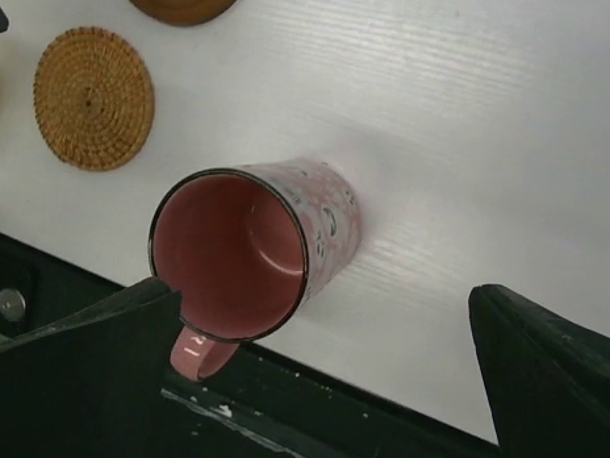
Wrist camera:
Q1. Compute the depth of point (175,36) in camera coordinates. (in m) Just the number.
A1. 0.371

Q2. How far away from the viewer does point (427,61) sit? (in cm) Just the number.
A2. 31.9

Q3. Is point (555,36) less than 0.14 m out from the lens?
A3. no

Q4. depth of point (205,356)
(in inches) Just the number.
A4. 10.9

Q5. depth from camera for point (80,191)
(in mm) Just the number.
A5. 419

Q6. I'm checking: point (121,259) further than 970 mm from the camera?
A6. no

